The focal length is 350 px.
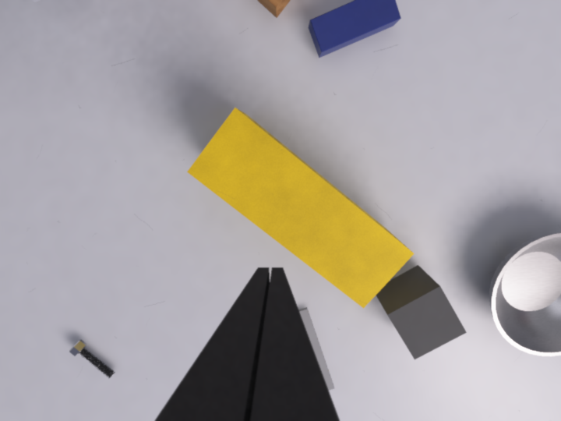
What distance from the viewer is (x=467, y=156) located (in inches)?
11.93

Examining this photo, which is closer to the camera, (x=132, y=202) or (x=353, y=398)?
(x=132, y=202)

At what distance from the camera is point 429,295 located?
0.279 m

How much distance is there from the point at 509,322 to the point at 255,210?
256 millimetres

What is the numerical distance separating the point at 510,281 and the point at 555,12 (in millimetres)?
225

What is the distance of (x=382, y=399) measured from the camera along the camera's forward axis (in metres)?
0.353

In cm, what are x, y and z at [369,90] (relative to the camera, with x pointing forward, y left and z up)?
(29.3, -7.4, 9.9)

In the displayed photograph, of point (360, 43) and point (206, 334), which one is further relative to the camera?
point (206, 334)

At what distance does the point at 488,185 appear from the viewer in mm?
308

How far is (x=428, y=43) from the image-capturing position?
0.935 ft

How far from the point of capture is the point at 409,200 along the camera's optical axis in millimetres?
311

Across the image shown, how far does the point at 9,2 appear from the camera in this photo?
282 mm

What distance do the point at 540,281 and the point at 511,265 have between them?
3.2 centimetres

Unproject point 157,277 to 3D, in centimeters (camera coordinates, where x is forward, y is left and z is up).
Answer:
(32.8, 11.4, -6.2)

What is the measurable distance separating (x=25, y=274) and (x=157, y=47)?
23.9 centimetres

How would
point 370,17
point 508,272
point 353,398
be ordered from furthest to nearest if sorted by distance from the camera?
point 353,398 > point 508,272 > point 370,17

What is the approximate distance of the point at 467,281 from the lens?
12.85 inches
